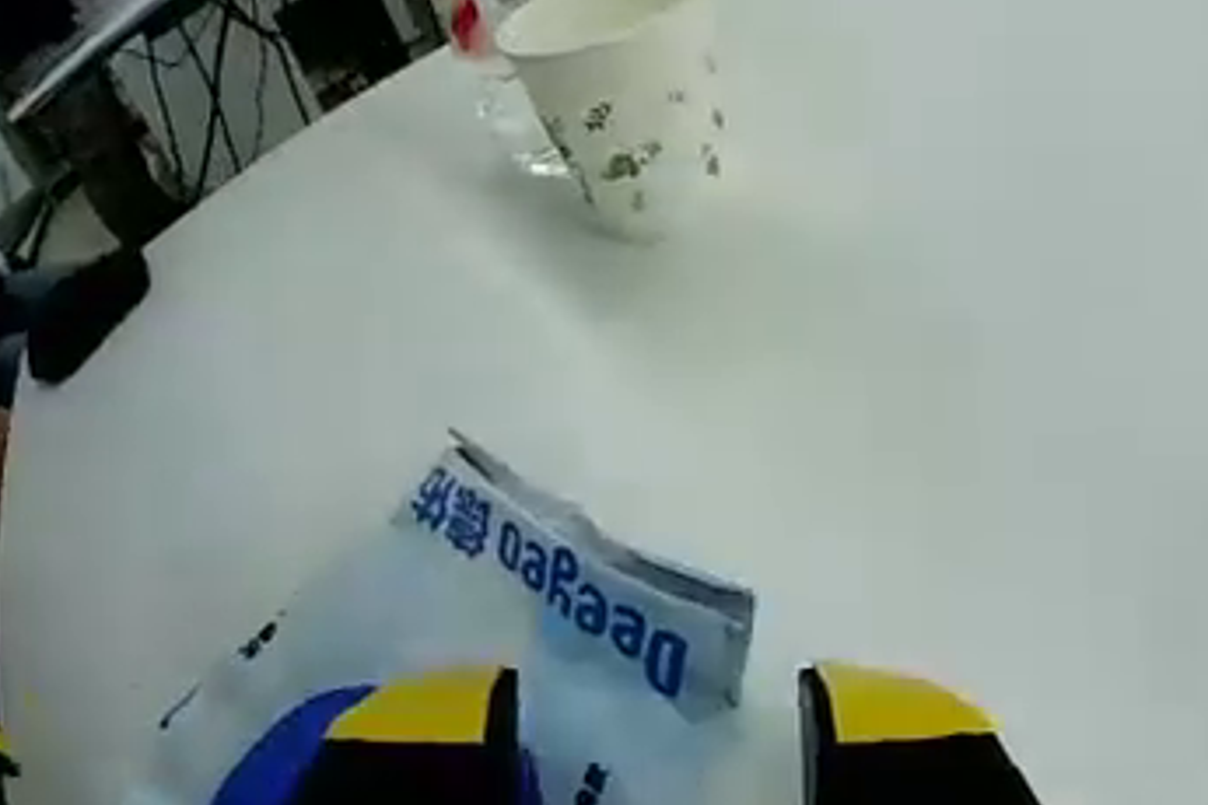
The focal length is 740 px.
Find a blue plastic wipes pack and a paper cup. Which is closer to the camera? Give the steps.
Blue plastic wipes pack: at (488, 572), depth ≈ 16.8 cm
Paper cup: at (614, 54), depth ≈ 19.5 cm
Comparison: 16.8 < 19.5
Answer: blue plastic wipes pack
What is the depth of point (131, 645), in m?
0.186
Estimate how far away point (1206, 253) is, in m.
0.184
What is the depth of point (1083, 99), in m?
0.250
